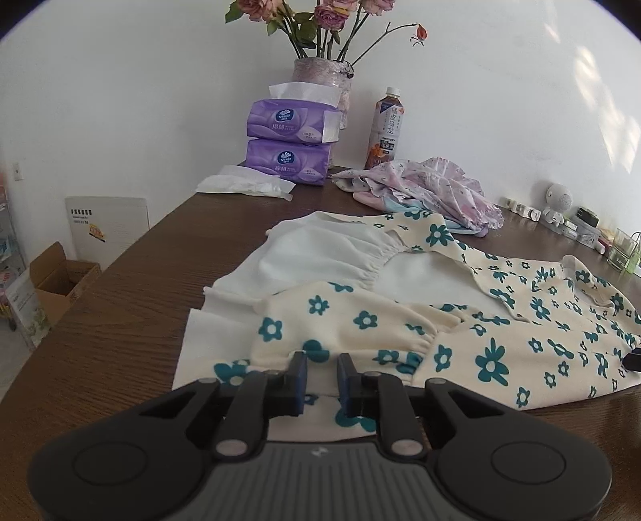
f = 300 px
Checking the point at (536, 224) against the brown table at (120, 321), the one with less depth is the brown table at (120, 321).
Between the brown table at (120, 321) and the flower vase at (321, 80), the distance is 53.3 centimeters.
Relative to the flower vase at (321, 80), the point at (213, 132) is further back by 18.0 centimeters.
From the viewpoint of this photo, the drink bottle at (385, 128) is 56.1 centimeters away.
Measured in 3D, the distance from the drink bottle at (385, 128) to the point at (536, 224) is 46.9 centimeters.
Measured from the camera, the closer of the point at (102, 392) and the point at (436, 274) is the point at (102, 392).
